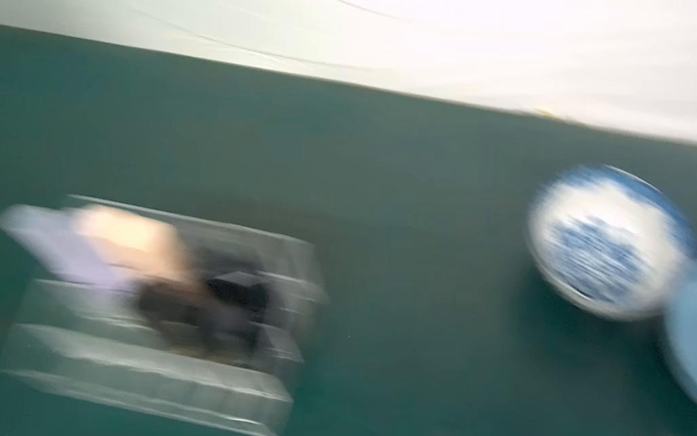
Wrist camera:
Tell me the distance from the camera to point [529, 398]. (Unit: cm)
The scene depth at point [529, 398] is 29.3 cm.
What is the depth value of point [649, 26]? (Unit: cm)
Point [649, 26] has a depth from the camera of 37.3 cm.
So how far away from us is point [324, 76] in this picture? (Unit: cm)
Point [324, 76] appears at a camera distance of 53.7 cm.
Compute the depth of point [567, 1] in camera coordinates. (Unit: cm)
In camera coordinates, point [567, 1] has a depth of 39.2 cm.
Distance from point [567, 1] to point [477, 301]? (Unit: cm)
The segment joining point [477, 301] and point [567, 1] has a length of 26.6 cm.
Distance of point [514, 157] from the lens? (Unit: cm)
From the viewpoint of this photo, point [514, 157] is 43.2 cm away.
